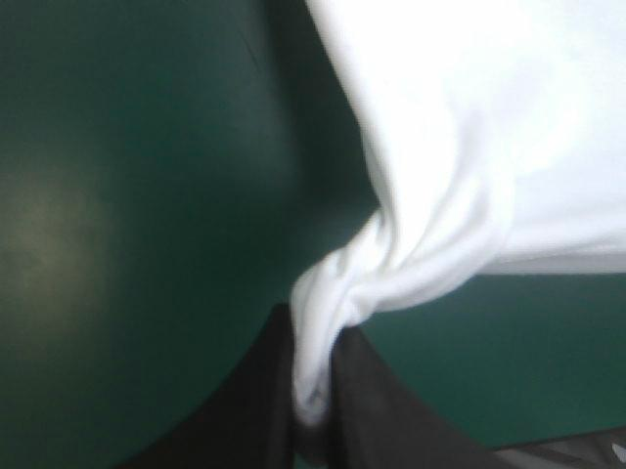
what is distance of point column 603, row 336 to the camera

That's 9.9 inches.

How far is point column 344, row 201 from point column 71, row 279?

Around 5.0 inches.

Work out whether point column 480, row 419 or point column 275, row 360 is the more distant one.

Point column 480, row 419 is further.

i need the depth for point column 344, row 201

Approximately 9.0 inches.

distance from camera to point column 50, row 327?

The depth is 8.5 inches.

